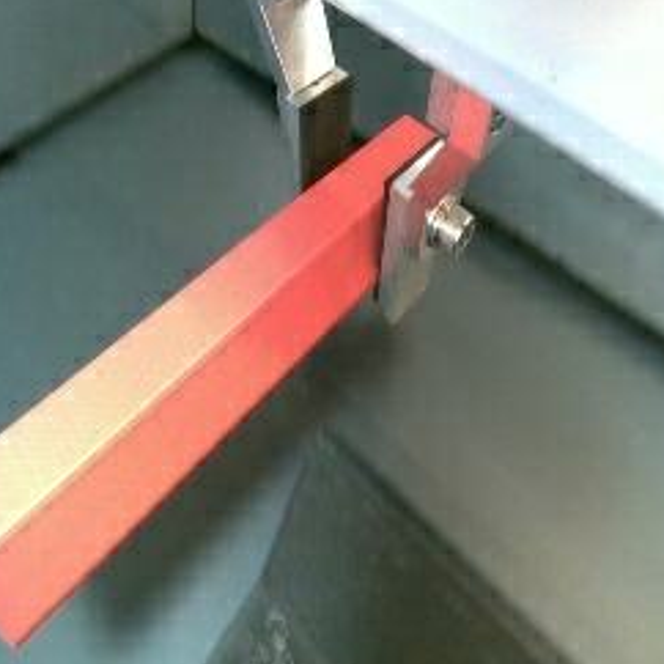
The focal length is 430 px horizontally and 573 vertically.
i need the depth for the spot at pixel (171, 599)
~0.126 meters
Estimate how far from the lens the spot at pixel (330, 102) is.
~0.152 meters
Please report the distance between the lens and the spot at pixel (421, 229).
~0.129 meters
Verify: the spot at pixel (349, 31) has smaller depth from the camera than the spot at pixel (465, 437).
no
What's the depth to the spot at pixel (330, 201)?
~0.140 meters
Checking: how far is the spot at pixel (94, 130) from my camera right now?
~0.230 meters
